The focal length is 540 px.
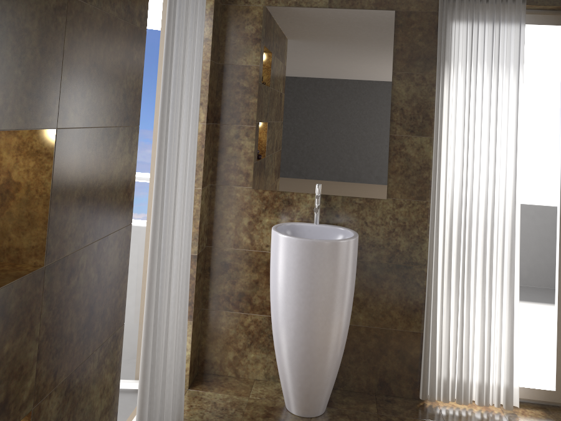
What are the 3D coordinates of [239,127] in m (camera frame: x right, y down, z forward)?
(-0.24, -0.48, 3.15)

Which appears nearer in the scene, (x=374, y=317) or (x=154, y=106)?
(x=154, y=106)

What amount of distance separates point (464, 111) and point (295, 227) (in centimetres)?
114

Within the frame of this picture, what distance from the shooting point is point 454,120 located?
9.72ft

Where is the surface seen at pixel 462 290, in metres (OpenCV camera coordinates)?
(0.98, 0.41, 3.10)

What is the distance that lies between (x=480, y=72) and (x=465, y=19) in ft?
1.00

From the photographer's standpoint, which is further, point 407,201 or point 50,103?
point 407,201

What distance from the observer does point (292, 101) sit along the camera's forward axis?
308 centimetres

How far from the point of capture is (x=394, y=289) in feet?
10.5

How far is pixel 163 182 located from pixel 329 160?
1.20 m

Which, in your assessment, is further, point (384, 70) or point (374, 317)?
point (374, 317)

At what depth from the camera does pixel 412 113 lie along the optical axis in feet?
9.91

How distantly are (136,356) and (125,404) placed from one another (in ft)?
0.73

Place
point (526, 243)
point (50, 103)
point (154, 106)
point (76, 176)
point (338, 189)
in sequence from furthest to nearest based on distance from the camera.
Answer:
point (526, 243) → point (338, 189) → point (154, 106) → point (76, 176) → point (50, 103)

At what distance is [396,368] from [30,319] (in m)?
2.29

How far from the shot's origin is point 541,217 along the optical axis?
5.54 meters

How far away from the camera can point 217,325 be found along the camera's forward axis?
3346 millimetres

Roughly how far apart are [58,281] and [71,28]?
691mm

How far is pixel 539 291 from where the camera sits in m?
5.51

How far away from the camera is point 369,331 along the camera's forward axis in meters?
3.25

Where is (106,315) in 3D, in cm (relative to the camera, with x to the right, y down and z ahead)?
(-58, 34, 192)

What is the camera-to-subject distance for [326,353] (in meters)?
2.89

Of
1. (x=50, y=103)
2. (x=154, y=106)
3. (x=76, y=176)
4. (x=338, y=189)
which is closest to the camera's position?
(x=50, y=103)
